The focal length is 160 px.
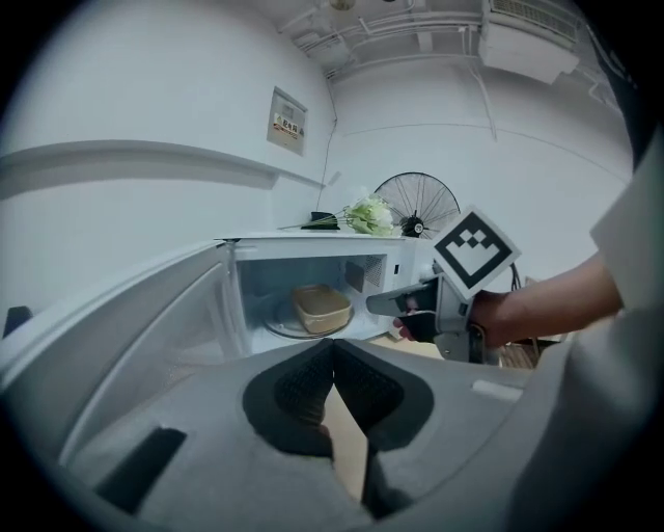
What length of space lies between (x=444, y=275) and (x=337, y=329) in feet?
0.897

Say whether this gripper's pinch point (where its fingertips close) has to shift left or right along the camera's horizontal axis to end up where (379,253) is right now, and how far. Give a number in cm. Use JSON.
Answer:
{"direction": "right", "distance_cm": 8.5}

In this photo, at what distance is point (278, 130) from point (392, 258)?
143.1 centimetres

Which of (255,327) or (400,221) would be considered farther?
(400,221)

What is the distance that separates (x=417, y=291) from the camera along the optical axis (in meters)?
0.156

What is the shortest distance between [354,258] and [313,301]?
17.6 centimetres

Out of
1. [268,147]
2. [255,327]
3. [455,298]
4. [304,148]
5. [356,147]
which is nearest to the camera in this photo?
[455,298]

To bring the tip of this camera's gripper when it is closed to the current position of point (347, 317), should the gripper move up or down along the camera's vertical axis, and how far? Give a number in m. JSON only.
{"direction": "down", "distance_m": 0.069}

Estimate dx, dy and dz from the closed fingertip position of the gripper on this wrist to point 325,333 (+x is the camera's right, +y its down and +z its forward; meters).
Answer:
(-0.024, 0.098, 0.216)

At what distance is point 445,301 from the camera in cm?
12.3

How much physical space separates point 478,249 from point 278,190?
1.454 metres

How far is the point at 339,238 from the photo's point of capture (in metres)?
0.259

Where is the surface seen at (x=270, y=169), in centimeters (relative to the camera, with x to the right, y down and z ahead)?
(-51.4, -77.5, 113.2)

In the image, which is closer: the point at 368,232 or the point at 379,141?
the point at 368,232

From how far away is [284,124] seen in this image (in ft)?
3.504

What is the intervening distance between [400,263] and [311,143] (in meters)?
1.669

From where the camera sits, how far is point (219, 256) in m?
0.158

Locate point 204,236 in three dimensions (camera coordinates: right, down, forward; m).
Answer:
(-0.851, -0.182, 0.869)

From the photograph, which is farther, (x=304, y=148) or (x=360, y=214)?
(x=304, y=148)

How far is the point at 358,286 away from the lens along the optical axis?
0.438 meters

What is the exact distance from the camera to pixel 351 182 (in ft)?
5.451

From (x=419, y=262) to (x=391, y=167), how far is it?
5.068 ft

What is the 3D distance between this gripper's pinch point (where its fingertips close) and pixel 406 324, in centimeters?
12.6

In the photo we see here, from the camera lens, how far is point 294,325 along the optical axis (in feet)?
1.140

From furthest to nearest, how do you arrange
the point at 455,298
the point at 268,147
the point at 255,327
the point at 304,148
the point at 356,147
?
the point at 356,147 → the point at 304,148 → the point at 268,147 → the point at 255,327 → the point at 455,298

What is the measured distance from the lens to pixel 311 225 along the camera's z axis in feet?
5.087

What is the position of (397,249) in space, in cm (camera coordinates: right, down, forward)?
(14.1, -3.0, 32.3)
